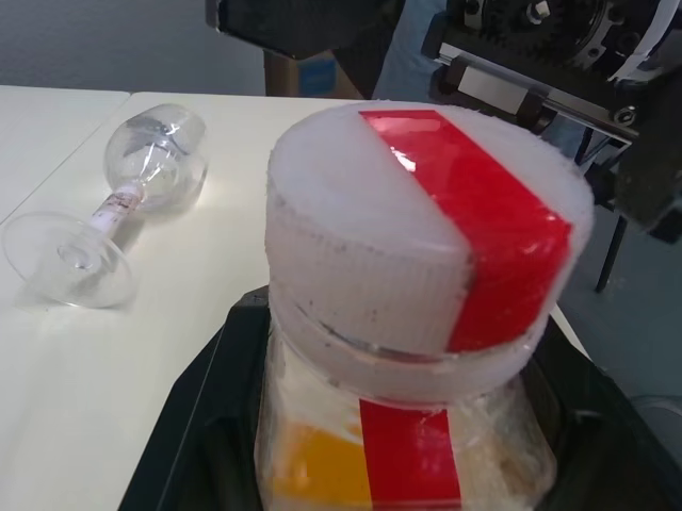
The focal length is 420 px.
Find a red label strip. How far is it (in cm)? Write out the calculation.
Pixel: (408, 447)
Edge pixels: (366, 458), (451, 449)
Apparent size = √((451 − 366)² + (458 − 449)²) = 85 px
Physical size ≈ 1.2 cm
Depth = focal length × physical size / apparent size = 420 × 1.2 / 85 = 5.9 cm
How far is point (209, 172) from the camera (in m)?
0.407
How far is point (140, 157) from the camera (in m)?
0.320
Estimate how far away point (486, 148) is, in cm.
6.3
